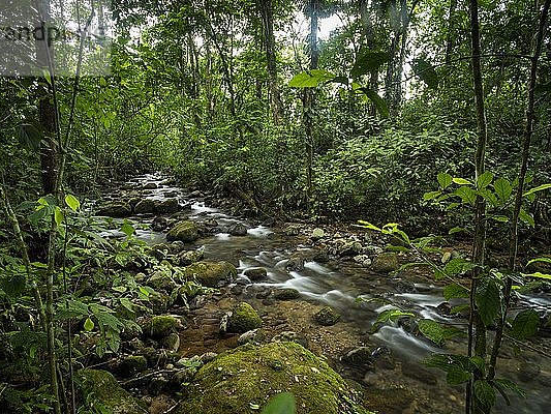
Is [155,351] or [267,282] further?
[267,282]

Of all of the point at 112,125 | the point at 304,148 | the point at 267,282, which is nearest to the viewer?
the point at 112,125

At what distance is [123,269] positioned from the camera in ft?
16.4

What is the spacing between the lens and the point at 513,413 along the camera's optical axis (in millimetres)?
3018

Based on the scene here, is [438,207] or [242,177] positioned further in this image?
[242,177]

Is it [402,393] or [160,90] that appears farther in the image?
[160,90]

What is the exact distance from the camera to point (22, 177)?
308cm

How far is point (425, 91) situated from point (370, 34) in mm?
2244

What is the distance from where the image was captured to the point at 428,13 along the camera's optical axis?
13.5 m

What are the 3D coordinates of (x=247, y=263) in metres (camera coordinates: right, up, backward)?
(-0.51, -1.01, -6.29)

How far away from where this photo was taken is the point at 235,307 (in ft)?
13.6

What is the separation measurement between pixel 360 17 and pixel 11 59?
1035 centimetres

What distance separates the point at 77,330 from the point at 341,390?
2379 mm

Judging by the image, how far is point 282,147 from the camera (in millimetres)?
9220

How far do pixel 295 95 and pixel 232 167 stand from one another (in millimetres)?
2838

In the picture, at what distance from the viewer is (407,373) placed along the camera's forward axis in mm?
3372

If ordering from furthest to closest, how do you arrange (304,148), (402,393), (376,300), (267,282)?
(304,148)
(267,282)
(402,393)
(376,300)

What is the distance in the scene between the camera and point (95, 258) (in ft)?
6.22

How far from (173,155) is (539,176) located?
38.4 ft

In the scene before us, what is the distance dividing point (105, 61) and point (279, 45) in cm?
1067

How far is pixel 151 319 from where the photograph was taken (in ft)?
11.9

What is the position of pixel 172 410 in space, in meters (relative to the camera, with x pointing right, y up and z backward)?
(-0.69, -1.36, -2.32)

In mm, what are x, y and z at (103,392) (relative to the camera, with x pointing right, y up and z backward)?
(-1116, -1205, -2242)
